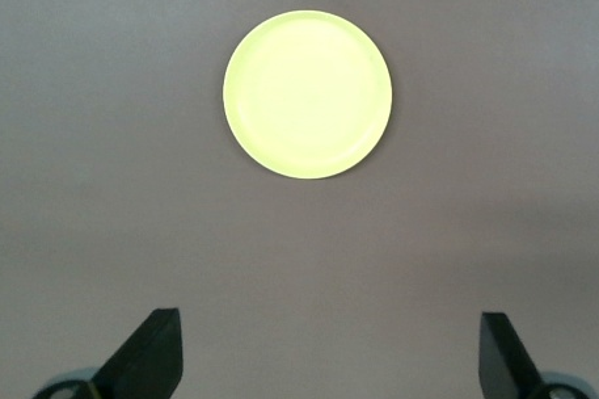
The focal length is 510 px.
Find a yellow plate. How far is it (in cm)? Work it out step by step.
Location: (307, 78)
Edges: (223, 94), (391, 94)
Apparent size = 391 - 223 = 168 px
True size: about 18.6 cm
Distance from the camera = focal length * true size / apparent size = 510 * 18.6 / 168 = 56.5 cm
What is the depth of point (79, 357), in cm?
60.5
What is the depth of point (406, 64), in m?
0.577
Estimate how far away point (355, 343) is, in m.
0.614
